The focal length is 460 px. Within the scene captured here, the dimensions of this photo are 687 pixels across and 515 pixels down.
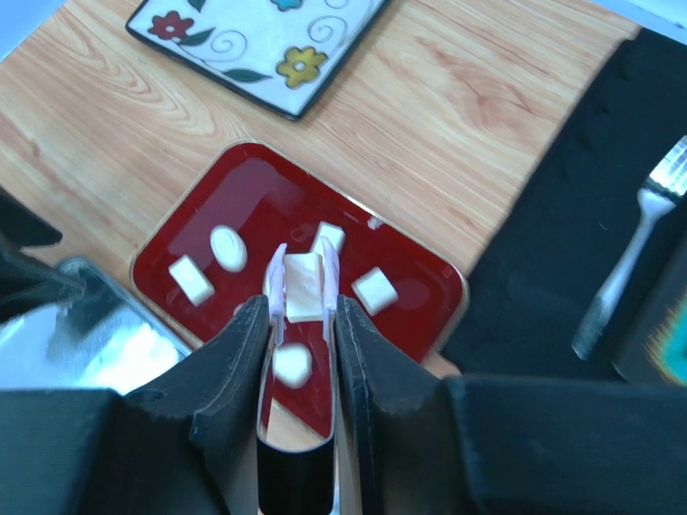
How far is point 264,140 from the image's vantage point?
1.376 feet

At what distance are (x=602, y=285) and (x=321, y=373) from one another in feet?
0.75

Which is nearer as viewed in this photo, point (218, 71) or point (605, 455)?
point (605, 455)

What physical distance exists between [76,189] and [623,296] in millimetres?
471

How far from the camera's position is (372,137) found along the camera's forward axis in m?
0.42

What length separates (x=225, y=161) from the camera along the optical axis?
1.314 ft

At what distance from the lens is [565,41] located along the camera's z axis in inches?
17.70

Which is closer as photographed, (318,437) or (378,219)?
(318,437)

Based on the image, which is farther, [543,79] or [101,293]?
[543,79]

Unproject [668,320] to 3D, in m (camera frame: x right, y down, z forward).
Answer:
(0.231, 0.045, 0.353)

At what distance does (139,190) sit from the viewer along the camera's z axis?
15.92 inches

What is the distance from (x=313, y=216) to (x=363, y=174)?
0.06m

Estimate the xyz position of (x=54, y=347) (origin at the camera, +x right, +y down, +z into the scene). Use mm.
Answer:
(-242, 76, 362)

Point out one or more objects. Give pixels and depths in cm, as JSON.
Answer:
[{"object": "red tray", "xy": [278, 194], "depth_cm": 40.1}]

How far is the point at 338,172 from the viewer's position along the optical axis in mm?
410

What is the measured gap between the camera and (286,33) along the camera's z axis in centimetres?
44.0

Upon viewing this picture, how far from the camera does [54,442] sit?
0.101ft

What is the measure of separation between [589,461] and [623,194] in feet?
1.39
